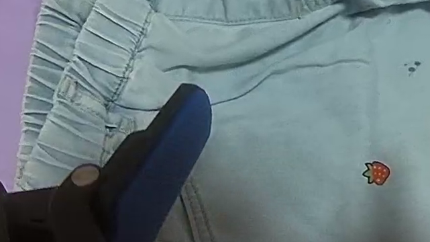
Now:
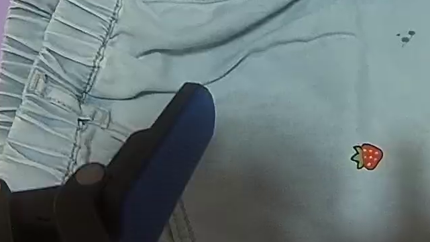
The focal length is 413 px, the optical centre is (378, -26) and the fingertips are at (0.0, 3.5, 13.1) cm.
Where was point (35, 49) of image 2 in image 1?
[65, 56]
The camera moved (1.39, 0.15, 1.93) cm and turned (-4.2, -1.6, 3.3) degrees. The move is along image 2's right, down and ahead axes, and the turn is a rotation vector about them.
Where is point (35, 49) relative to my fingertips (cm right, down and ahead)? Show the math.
Match in image 1: (65, 56)
Lens distortion: too large to triangulate
Estimated depth ≈ 12.8 cm
Right of the camera ≈ -14.6 cm
Down from the camera ≈ 3.2 cm
From the fingertips = (right, down, depth) − fingertips = (-14.6, 3.2, 12.8) − (0.0, 3.5, 13.1) = (-14.6, -0.3, -0.3) cm
Between the fingers? no
